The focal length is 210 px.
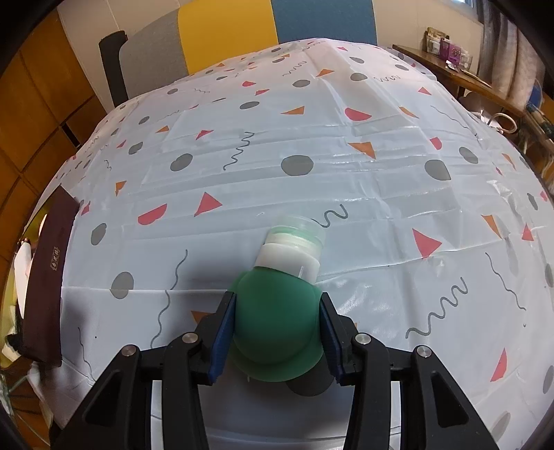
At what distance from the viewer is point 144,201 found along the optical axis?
0.673 ft

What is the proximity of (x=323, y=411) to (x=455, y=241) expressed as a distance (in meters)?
0.16

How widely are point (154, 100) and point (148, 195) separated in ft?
1.40

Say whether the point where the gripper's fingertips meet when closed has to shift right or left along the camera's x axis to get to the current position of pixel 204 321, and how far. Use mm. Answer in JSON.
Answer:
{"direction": "left", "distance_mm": 34}

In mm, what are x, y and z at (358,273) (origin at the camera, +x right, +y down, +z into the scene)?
(55, 21, 134)

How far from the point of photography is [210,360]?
0.223ft

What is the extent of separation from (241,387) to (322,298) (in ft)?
0.25

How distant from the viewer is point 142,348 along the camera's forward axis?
12.5 cm

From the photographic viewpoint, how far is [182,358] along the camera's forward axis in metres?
0.06

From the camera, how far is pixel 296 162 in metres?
0.20

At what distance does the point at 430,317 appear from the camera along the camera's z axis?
0.11 m

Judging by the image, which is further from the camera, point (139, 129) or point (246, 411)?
point (139, 129)

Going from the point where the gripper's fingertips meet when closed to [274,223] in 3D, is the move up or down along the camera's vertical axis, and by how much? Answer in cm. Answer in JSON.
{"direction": "up", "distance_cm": 5.1}

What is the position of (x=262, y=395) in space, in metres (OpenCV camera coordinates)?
(-0.008, 0.092, 0.103)

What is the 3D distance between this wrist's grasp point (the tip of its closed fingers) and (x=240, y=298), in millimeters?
32

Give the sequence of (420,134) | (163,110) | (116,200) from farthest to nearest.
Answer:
(163,110), (116,200), (420,134)

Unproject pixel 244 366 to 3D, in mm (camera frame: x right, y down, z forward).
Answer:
(-16, 64, 96)

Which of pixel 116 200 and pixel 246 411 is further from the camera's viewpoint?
pixel 116 200

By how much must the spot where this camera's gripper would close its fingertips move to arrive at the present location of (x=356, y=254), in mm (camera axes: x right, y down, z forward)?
(55, -28, 11)

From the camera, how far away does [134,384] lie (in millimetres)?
48

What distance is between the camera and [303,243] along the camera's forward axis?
117mm

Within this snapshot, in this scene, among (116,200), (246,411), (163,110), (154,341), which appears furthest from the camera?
(163,110)

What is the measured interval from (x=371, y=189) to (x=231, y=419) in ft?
0.66

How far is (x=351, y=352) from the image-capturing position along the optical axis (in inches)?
2.86

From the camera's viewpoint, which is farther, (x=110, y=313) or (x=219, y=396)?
(x=110, y=313)

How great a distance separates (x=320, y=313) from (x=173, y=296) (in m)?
0.11

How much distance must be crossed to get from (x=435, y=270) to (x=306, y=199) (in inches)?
4.63
